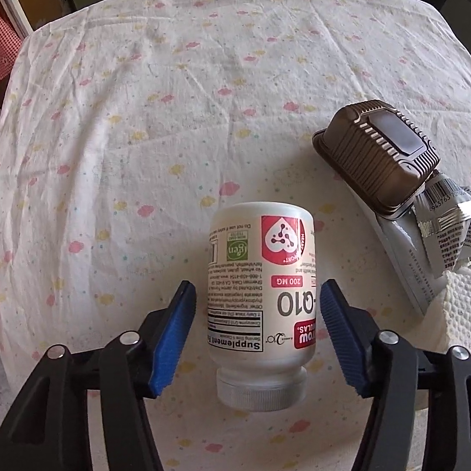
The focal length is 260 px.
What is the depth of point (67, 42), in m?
0.170
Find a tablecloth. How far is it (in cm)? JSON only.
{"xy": [172, 113], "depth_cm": 16.2}
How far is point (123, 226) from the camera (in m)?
0.138
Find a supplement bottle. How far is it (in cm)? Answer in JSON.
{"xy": [260, 296], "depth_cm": 9.1}
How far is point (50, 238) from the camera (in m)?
0.130
